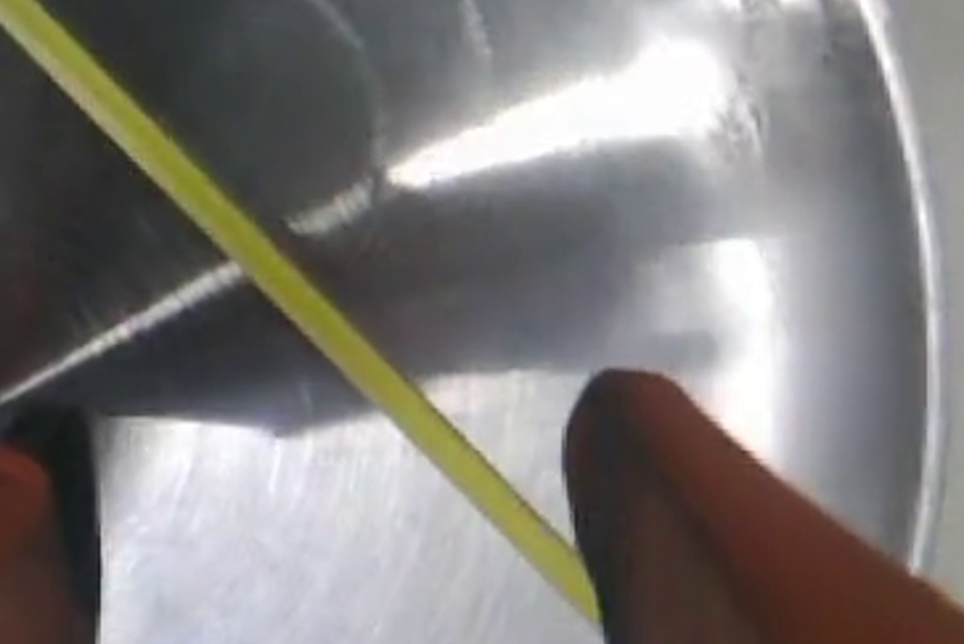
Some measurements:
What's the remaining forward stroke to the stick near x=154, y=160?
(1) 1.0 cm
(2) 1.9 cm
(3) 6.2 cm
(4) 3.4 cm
(3) 6.2 cm
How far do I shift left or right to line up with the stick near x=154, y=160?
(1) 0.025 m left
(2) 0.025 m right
(1) 0.025 m left
